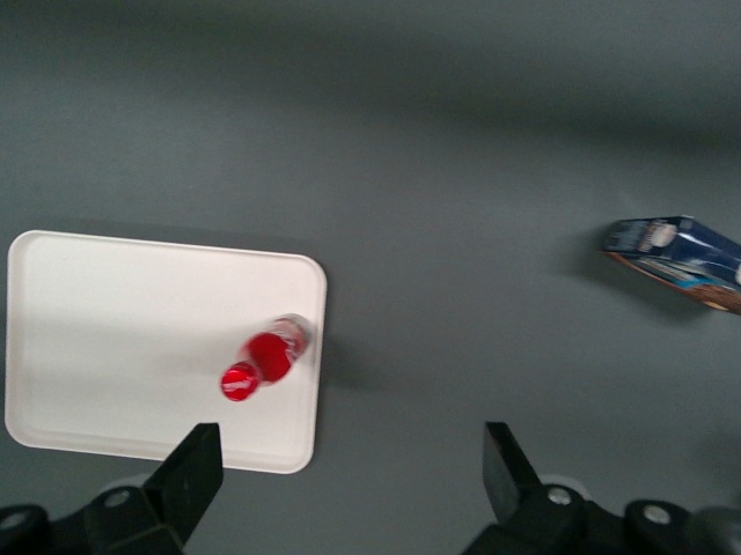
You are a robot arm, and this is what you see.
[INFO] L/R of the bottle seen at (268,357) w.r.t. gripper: left
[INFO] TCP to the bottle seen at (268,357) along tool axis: 9.7 in
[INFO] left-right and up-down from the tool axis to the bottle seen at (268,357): 3.5 in left and 2.0 in down
